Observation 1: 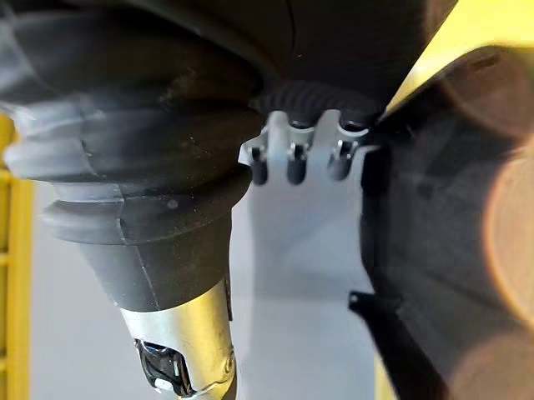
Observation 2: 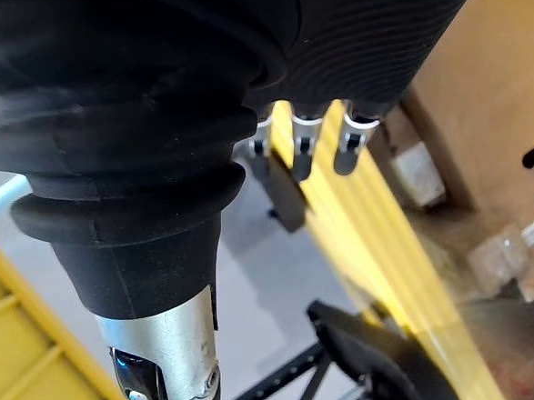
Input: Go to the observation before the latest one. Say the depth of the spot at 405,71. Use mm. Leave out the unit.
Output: 97
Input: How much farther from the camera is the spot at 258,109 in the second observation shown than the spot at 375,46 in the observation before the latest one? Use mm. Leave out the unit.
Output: 23
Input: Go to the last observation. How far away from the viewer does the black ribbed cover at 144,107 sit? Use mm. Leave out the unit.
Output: 49
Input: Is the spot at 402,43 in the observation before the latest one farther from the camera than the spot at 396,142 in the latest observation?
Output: Nope.
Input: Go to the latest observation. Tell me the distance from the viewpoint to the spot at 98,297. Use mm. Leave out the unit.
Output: 68
